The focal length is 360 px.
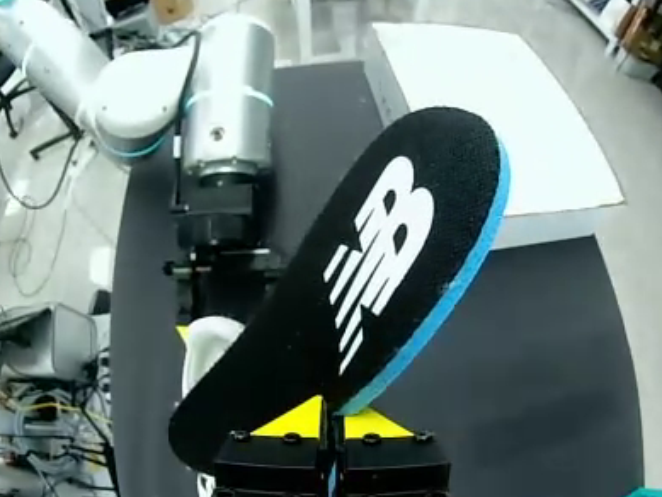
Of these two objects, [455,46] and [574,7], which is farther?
[574,7]

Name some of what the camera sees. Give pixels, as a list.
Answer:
- insole (366,269)

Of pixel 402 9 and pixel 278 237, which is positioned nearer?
pixel 278 237

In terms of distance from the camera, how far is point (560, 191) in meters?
0.366

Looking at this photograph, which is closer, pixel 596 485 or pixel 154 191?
pixel 596 485

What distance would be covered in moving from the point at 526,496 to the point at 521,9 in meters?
3.267

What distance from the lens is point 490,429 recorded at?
34.6 cm

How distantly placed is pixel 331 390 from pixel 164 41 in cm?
227.8

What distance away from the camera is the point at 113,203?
53.98 inches

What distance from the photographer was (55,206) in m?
1.379

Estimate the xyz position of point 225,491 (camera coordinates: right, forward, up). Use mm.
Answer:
(-25, 67, -56)

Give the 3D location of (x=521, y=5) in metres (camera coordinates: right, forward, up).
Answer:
(1.598, 2.235, 2.099)

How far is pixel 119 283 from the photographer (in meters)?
0.424

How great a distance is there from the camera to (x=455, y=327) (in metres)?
0.398

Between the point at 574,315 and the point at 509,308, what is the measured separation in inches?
4.19

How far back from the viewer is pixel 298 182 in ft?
1.585

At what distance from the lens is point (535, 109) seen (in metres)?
0.423

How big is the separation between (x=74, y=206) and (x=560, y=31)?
351.1 centimetres
